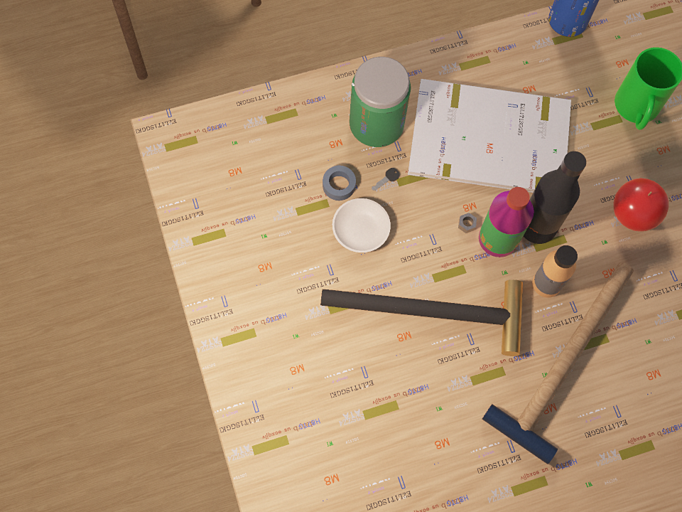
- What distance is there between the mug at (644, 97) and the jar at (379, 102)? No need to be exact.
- About 42 centimetres
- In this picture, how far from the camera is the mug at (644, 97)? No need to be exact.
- About 151 centimetres
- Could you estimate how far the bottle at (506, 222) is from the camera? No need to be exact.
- About 139 centimetres
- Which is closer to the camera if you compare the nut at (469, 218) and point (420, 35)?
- The nut at (469, 218)
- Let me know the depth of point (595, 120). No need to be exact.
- About 158 centimetres
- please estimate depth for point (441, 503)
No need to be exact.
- About 137 centimetres
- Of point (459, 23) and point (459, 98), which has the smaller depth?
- Point (459, 98)
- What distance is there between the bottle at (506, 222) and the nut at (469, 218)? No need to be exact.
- About 13 centimetres
